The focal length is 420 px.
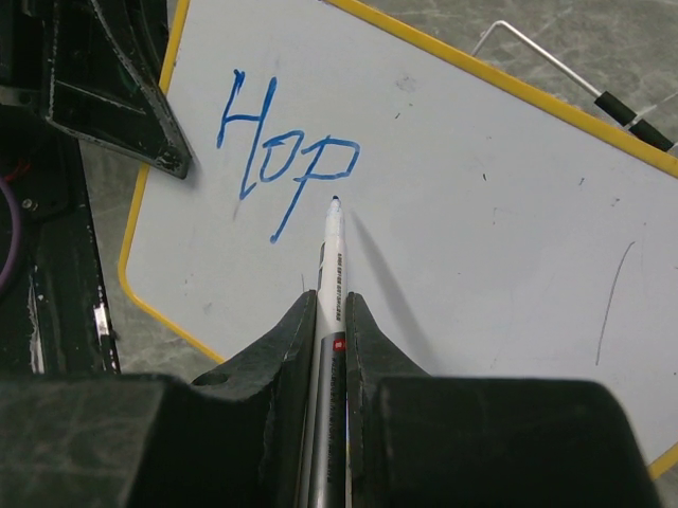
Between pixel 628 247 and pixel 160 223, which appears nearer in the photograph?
pixel 628 247

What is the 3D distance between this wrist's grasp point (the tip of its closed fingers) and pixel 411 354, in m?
0.071

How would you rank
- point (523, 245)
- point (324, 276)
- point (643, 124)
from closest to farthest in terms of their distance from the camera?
point (324, 276) → point (523, 245) → point (643, 124)

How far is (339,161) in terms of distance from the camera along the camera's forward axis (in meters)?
0.189

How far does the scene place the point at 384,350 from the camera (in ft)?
0.314

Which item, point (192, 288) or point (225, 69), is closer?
point (225, 69)

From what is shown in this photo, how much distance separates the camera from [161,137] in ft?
0.694

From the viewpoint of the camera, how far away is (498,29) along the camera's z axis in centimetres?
41.9

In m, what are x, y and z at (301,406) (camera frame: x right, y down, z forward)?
(-0.011, 0.037, 0.099)

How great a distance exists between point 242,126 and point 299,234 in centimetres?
5.9

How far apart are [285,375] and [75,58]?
215 mm

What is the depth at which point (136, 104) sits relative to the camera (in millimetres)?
212

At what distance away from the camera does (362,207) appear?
0.191 m

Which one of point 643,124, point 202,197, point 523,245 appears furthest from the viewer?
point 643,124

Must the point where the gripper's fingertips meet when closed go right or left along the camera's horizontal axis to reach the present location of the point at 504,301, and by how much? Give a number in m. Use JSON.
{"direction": "right", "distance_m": 0.073}

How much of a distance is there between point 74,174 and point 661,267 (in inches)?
19.00

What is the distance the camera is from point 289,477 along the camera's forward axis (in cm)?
8.2

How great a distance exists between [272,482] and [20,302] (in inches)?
16.94

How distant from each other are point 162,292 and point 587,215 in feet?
0.743

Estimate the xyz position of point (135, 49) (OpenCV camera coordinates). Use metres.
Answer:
(-0.108, -0.103, 0.209)

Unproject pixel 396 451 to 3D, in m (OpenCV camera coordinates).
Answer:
(0.004, 0.015, 0.031)

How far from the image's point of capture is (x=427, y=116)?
0.171 m

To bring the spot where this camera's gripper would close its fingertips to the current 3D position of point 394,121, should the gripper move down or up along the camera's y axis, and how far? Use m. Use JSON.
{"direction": "up", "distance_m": 0.074}

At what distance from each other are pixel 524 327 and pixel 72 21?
0.845 feet

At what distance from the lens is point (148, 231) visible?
24.2cm

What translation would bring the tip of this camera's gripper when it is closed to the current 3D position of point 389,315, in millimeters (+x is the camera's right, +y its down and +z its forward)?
(25, 12, 52)
